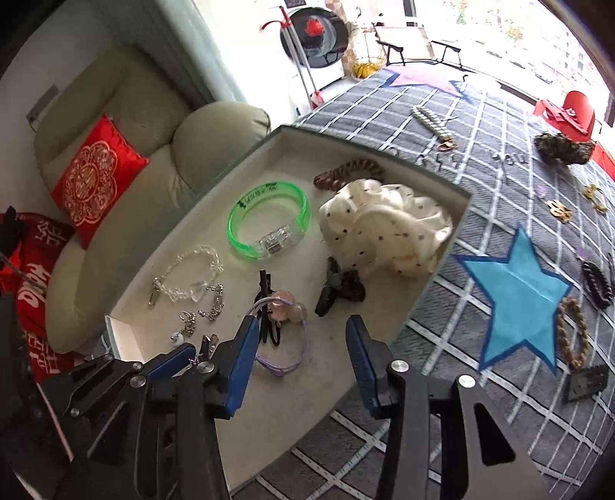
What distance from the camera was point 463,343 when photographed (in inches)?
4.92

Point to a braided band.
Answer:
(574, 334)

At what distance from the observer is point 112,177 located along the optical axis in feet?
1.900

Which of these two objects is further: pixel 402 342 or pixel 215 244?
pixel 215 244

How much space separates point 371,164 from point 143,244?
19.95 inches

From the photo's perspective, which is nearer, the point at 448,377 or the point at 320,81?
the point at 448,377

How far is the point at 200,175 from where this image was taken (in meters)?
0.450

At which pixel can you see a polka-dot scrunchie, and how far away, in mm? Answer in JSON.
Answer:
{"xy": [388, 226], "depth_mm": 122}

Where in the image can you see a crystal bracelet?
(188, 277)

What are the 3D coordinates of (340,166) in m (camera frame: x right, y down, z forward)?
(0.036, -0.088, 0.203)

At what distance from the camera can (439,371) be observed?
0.123 m

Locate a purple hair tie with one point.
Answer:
(284,345)

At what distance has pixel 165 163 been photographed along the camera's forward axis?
0.560m

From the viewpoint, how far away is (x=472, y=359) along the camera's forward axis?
11.8cm

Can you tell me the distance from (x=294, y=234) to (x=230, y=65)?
0.872 m

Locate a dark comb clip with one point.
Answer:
(585, 381)

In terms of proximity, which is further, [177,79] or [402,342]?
[177,79]

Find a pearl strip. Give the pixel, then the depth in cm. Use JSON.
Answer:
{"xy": [430, 119], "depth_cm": 22.6}

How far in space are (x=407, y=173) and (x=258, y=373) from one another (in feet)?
0.626

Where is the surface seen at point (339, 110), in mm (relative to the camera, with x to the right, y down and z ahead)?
(55, -215, 282)

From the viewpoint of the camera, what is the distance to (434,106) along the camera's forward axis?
0.803 feet

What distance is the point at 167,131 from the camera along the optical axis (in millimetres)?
730

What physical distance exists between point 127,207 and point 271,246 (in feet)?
1.930
